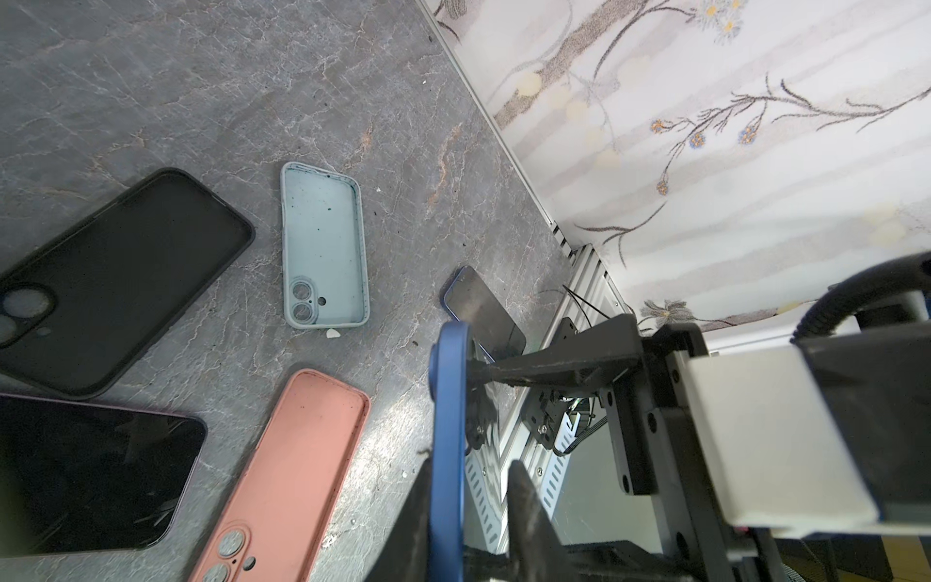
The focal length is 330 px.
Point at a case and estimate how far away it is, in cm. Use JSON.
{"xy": [325, 267], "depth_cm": 31.2}
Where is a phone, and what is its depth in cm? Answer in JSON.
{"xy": [95, 465], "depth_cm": 19.1}
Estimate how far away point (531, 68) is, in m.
0.57
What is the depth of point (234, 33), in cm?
30.9
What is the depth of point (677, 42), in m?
0.47
